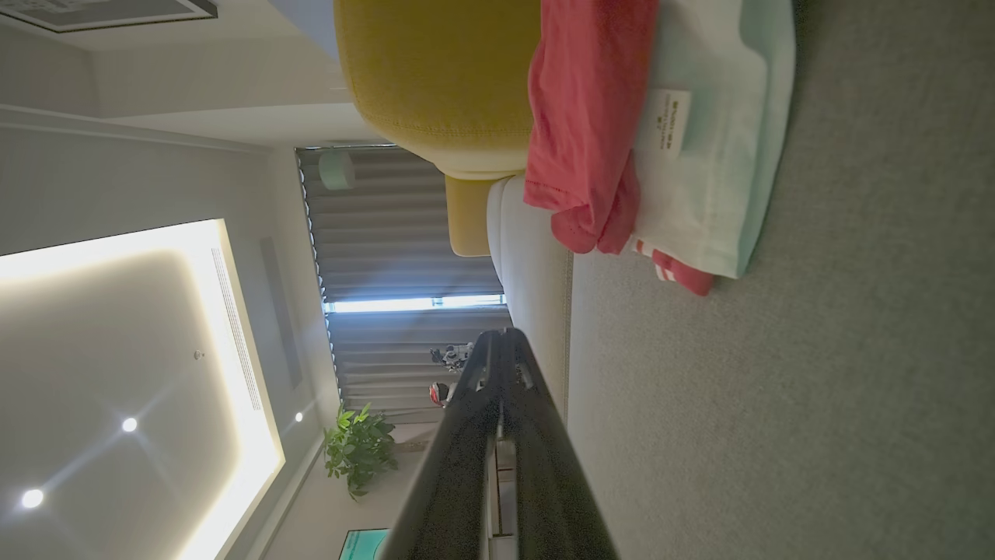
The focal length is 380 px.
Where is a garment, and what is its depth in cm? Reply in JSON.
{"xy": [588, 71], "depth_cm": 15.5}
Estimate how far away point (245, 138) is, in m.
2.655
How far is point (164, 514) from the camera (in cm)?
237.6
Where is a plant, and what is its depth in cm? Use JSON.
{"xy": [357, 440], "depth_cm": 349.0}
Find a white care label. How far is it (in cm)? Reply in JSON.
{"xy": [668, 102], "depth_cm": 15.2}
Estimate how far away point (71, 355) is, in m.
1.838
